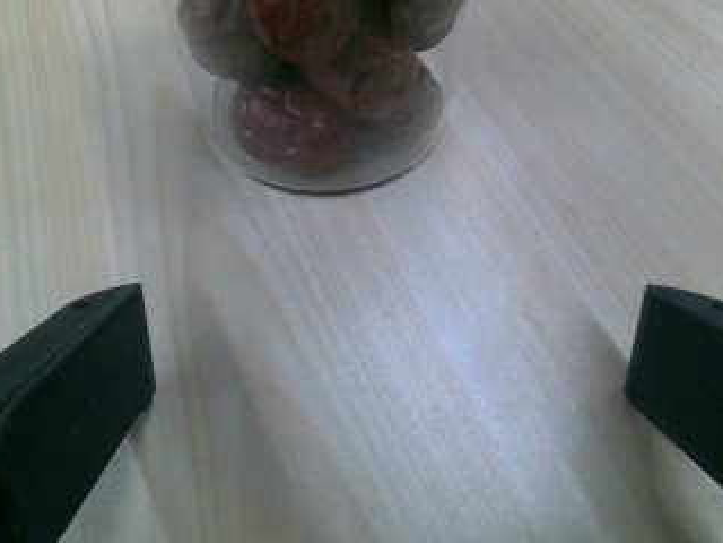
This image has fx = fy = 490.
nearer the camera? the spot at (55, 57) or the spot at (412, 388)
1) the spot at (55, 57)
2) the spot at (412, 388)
2
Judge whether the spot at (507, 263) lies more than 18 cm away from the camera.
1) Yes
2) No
2
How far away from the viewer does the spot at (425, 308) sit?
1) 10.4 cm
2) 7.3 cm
1
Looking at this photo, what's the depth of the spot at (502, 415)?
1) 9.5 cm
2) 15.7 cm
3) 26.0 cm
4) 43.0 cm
1
